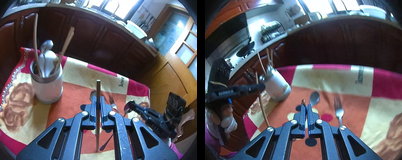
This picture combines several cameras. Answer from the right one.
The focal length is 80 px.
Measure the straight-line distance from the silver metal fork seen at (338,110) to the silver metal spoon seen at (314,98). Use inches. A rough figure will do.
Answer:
4
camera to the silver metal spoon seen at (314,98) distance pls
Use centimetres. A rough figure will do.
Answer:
27
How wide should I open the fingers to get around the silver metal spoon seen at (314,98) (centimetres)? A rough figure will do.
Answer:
4
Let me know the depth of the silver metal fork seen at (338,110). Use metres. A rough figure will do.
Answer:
0.20
